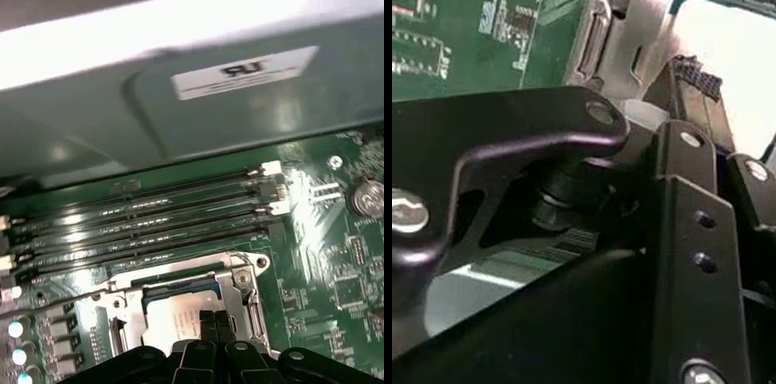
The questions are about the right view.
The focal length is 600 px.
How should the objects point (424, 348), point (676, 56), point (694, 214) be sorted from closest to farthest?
1. point (424, 348)
2. point (694, 214)
3. point (676, 56)

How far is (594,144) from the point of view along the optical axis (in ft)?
0.361

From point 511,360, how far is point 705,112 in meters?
0.095

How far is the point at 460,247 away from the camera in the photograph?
0.101 m

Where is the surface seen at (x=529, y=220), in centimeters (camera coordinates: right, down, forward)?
(-1.0, 0.5, 11.5)

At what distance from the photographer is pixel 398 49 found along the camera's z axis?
0.562 ft

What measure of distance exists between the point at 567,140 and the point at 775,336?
47mm

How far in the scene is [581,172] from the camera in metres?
0.113

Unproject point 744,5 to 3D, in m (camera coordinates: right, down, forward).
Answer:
(0.042, -0.048, 0.150)

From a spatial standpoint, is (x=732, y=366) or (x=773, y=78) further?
(x=773, y=78)

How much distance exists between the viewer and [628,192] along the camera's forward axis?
0.117 metres

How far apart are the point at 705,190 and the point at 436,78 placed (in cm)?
10.1

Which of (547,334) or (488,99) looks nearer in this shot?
(547,334)

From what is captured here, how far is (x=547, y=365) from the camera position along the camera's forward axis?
0.070 metres

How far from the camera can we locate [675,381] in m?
0.066

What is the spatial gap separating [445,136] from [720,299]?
0.046 meters

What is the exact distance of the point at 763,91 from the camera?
0.161m

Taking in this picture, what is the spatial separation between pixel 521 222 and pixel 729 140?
0.058 metres

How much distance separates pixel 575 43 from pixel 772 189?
0.226 ft

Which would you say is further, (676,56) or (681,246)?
(676,56)

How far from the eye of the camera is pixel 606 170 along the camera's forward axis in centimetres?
11.5

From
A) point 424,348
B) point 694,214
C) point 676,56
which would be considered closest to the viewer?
point 424,348

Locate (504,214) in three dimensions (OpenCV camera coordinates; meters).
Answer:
(-0.014, 0.004, 0.113)
